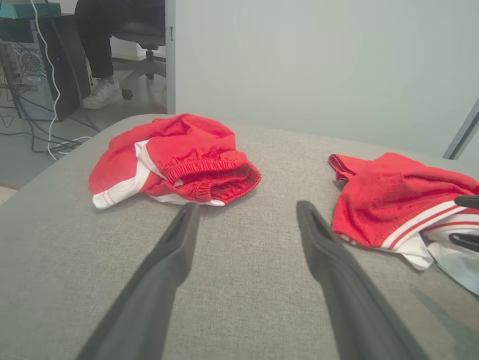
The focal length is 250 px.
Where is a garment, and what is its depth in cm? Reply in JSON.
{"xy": [173, 160], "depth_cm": 26.9}
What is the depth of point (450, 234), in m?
0.198
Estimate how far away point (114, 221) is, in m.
0.244
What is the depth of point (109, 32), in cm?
135.1
